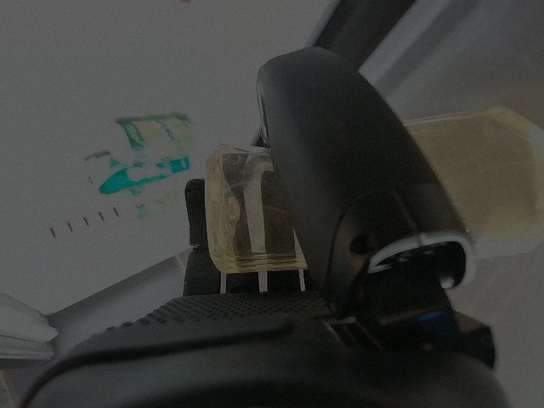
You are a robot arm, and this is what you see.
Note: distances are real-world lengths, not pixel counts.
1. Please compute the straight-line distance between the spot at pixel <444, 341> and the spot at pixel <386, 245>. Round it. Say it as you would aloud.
two centimetres
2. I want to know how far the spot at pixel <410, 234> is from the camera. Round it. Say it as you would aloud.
five centimetres
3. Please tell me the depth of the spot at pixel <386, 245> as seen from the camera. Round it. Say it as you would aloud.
five centimetres
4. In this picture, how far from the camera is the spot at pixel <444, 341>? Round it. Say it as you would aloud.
five centimetres
